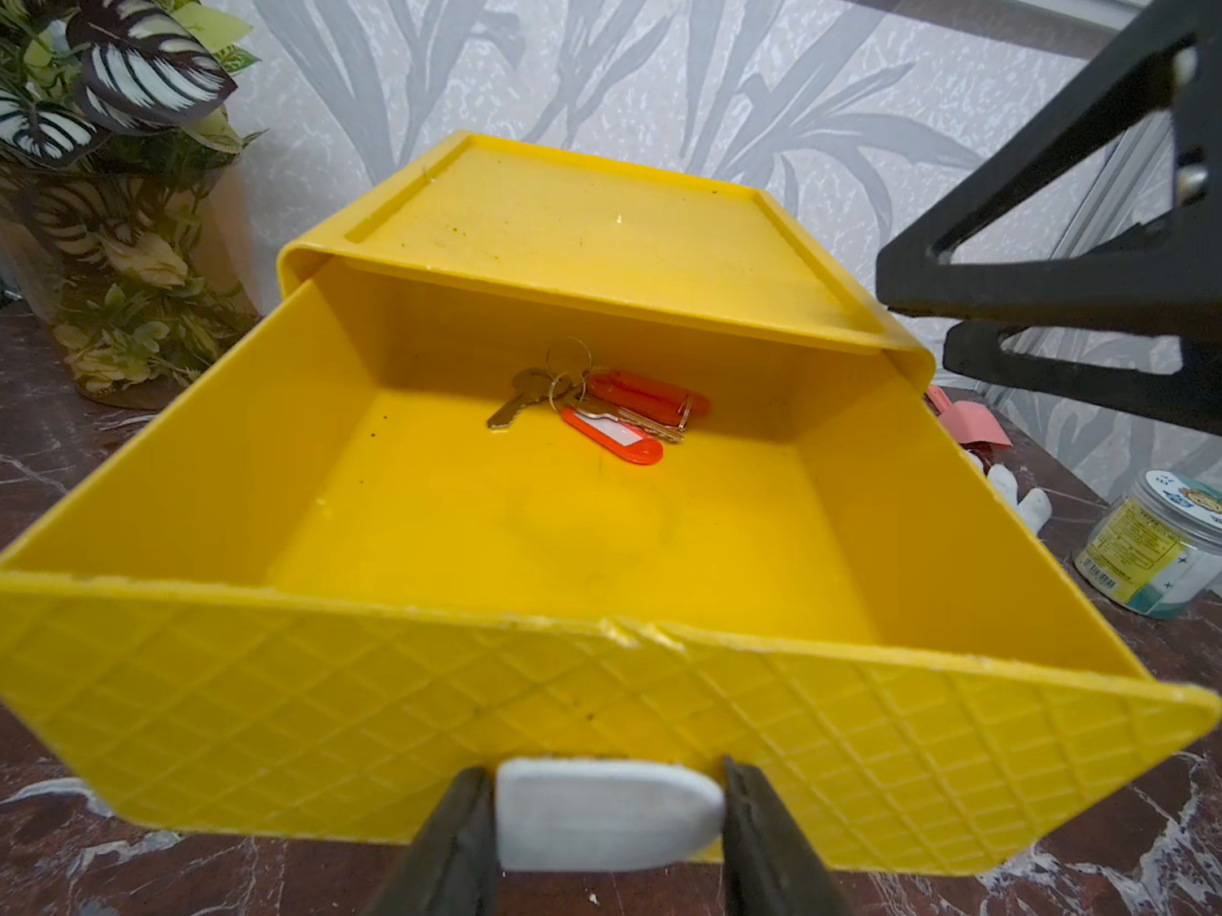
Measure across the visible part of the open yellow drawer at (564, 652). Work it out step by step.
Real span ~ 18.2 cm
Edge pixels: (356, 840), (914, 339)
Apparent span = sqrt((914 - 356)**2 + (840 - 339)**2) = 750 px
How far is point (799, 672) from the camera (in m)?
0.080
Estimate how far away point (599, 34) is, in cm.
51.9
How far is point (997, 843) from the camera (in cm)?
11.0
